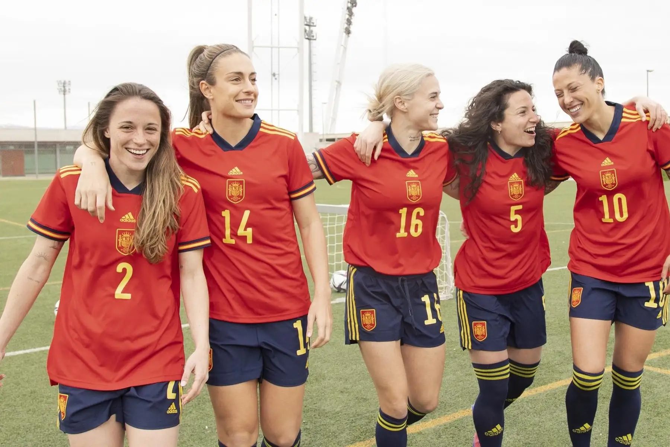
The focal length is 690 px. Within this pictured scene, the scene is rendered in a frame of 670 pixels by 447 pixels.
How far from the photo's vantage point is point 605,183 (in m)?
3.86

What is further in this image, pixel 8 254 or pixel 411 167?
pixel 8 254

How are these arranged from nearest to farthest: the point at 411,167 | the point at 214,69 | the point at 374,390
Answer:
the point at 214,69, the point at 411,167, the point at 374,390

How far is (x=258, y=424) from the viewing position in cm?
340

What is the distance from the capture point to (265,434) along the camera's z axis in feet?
11.0

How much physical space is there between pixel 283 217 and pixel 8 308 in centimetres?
122

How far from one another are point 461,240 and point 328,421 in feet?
31.4

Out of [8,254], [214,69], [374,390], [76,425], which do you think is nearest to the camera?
[76,425]

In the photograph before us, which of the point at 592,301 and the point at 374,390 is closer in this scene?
the point at 592,301

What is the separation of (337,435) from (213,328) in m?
1.77

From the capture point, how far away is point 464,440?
4.47m

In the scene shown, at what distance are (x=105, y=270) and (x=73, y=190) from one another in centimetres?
35

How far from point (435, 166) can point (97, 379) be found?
2.11 m

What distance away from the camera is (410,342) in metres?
3.85

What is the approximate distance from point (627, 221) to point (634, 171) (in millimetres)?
281

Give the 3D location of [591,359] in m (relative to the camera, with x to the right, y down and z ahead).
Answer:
(1.41, 0.75, 3.81)

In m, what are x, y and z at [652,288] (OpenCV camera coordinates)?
(1.79, 0.37, 3.90)

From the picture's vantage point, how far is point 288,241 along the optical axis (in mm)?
3285

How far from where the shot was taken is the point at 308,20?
190 ft

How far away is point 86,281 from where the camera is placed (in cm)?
275

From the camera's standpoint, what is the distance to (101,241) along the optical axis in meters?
2.75

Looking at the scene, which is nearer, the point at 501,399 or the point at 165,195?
the point at 165,195

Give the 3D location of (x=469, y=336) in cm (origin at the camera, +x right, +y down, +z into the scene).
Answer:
(79, 66, 405)
